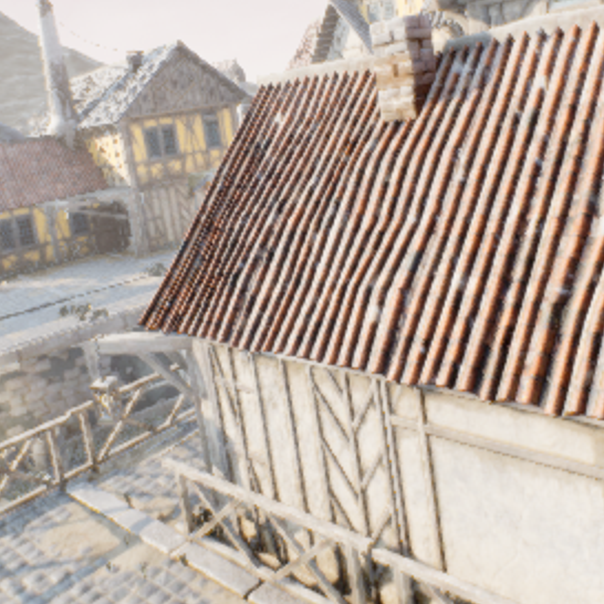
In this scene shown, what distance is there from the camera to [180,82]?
3029 cm

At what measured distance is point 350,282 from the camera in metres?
7.68

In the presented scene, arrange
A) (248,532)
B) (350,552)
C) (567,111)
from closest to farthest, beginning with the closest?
(567,111) < (350,552) < (248,532)

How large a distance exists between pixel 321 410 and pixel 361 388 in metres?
0.70

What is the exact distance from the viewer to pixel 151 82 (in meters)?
29.5

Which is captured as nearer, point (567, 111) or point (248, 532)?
point (567, 111)

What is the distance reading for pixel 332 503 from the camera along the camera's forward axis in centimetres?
810

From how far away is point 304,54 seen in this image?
37.7 metres

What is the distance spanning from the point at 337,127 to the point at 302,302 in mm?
2576

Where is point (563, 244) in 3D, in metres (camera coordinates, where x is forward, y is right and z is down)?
(6.39, 2.29, -0.54)

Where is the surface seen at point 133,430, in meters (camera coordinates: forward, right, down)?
(21.61, -5.08, 3.72)

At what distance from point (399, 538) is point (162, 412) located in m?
15.6

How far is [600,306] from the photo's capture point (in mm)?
5869

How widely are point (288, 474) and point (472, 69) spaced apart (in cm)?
516

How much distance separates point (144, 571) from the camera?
933 cm

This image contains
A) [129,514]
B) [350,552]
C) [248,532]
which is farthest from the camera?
[129,514]

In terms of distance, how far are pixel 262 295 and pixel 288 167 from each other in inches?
76.1

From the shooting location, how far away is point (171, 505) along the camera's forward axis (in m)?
10.9

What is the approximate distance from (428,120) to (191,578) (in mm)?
6310

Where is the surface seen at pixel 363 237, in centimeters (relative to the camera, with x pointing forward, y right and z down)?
(781, 66, -74)

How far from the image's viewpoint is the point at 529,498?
6369mm

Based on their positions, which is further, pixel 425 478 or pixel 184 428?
pixel 184 428

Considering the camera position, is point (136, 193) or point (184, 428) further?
point (136, 193)
